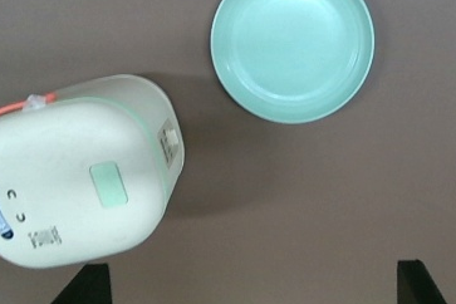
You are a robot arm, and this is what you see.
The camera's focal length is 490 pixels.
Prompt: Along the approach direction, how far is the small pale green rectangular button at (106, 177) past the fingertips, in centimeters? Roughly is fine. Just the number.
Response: 30

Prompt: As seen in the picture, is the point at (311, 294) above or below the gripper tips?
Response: below

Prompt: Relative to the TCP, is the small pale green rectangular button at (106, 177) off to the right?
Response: no

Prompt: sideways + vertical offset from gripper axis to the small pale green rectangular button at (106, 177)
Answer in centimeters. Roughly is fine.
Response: left: 17 and down: 7

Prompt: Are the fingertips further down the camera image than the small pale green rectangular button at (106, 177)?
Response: yes

